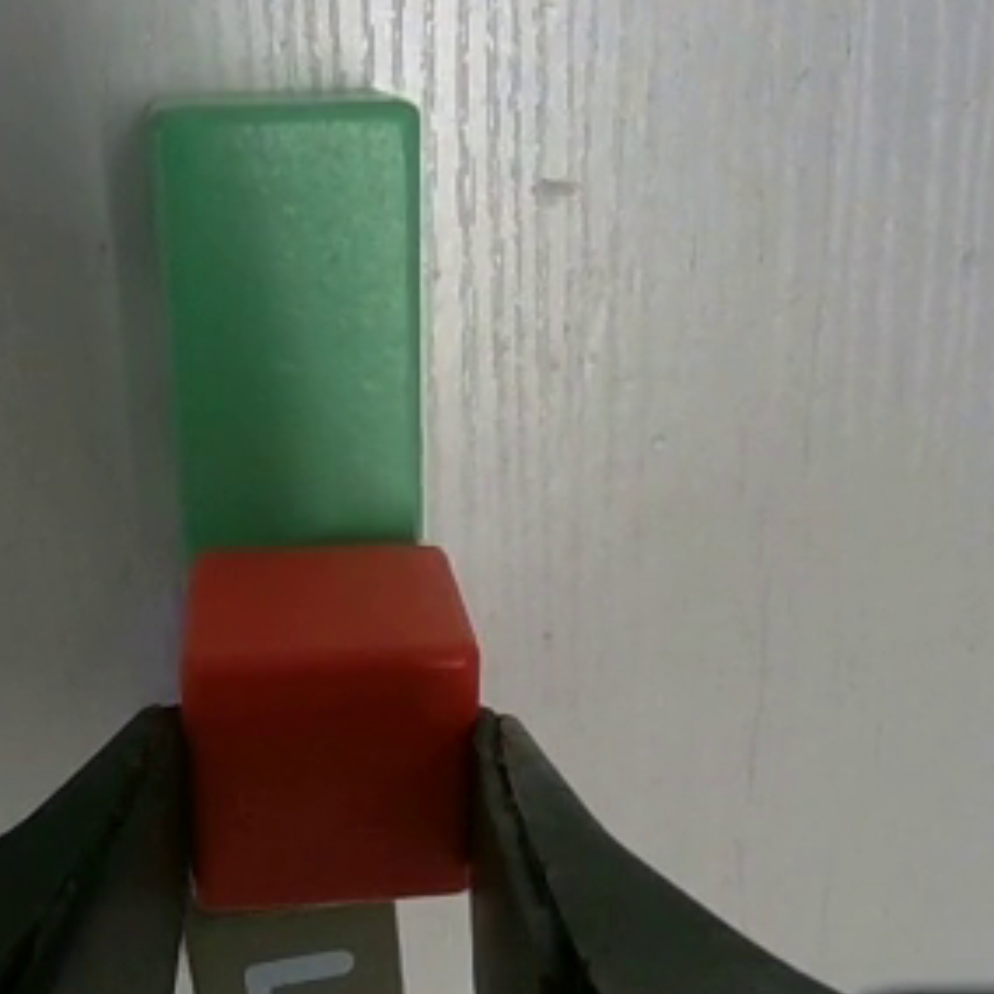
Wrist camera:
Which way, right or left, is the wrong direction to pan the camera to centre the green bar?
right
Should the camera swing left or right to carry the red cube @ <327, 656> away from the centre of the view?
right
